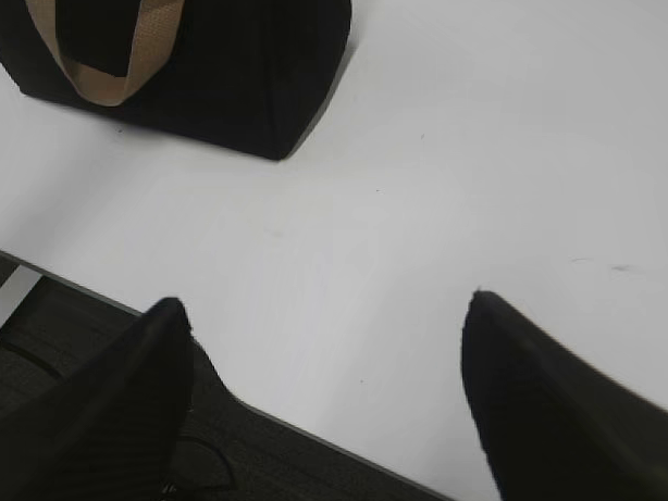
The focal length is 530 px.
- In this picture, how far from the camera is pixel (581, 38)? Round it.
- 46 centimeters
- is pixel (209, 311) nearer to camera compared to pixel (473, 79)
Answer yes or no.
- Yes
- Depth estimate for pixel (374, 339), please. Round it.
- 34 centimeters
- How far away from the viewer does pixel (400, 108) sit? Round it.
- 43 centimeters
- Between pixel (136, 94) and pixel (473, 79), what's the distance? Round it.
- 27 centimeters
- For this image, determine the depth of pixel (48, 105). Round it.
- 45 centimeters
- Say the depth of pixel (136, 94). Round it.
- 39 centimeters
